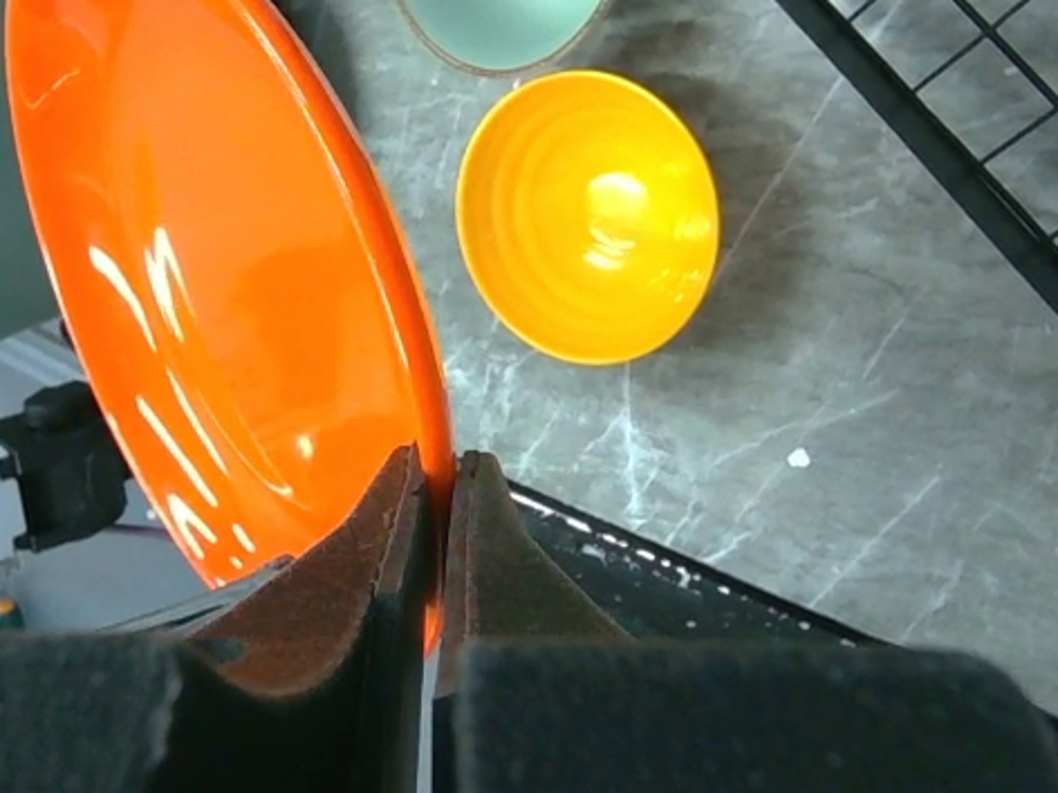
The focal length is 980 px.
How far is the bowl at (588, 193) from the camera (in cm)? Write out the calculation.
Real span ≈ 12.7 cm
Edges: (587, 70), (587, 364)
Apparent span = 364 - 70 = 294 px
Distance = focal length * real span / apparent span = 980 * 12.7 / 294 = 42.3 cm
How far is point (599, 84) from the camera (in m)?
0.396
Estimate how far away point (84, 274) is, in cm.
22.8
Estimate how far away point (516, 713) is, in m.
0.031
